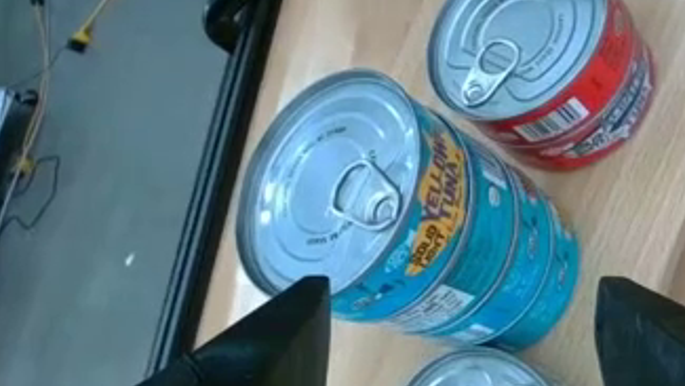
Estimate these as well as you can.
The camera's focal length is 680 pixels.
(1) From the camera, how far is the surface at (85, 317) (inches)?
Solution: Looks like 82.9 in.
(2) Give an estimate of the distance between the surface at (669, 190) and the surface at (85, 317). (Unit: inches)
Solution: Roughly 81.6 in in a straight line.
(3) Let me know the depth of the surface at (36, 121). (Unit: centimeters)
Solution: About 280.6 cm from the camera.
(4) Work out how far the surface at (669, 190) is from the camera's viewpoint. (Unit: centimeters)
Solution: Around 28.1 cm.
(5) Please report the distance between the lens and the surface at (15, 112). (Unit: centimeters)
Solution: It's 274.0 cm away.
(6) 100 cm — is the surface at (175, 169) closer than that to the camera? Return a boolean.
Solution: false
